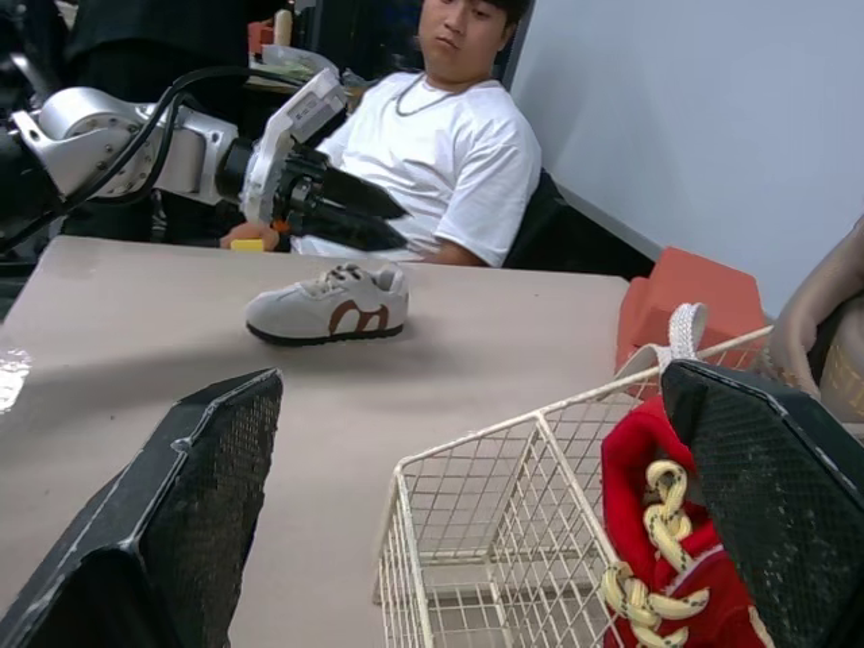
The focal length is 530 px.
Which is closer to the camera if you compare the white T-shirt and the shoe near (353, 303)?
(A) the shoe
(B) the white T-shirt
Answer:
(A) the shoe
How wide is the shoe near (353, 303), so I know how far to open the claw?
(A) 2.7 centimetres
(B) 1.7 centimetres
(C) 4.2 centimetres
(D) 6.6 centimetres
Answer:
(D) 6.6 centimetres
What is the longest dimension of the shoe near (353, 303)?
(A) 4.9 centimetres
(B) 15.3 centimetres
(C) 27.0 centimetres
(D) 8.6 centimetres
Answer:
(B) 15.3 centimetres
